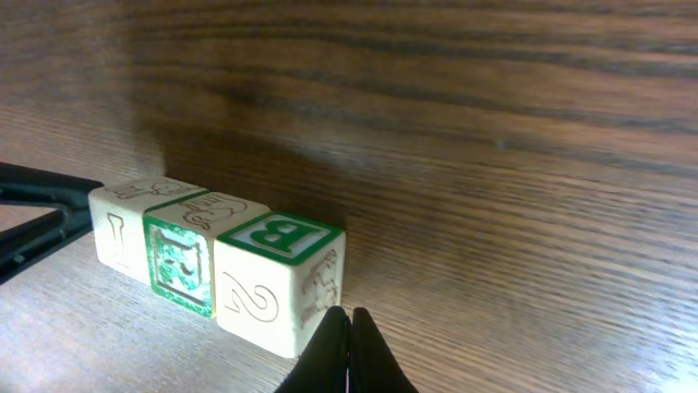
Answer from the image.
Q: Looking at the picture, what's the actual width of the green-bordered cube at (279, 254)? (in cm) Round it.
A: About 4 centimeters
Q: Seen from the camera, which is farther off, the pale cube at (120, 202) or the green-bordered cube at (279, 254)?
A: The pale cube
